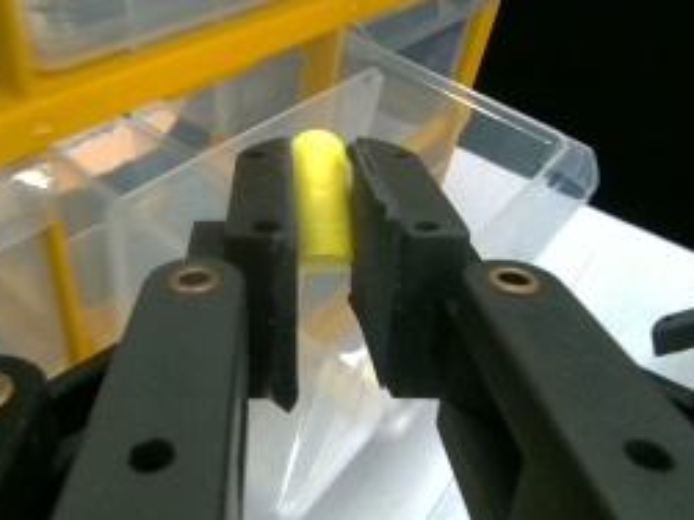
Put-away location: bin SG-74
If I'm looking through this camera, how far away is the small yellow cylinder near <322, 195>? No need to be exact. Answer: 4 inches
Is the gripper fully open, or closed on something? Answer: Closed on something
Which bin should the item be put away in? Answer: Bin SG-74
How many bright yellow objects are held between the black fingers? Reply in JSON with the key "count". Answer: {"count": 1}
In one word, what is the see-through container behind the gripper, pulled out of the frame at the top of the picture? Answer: Drawer
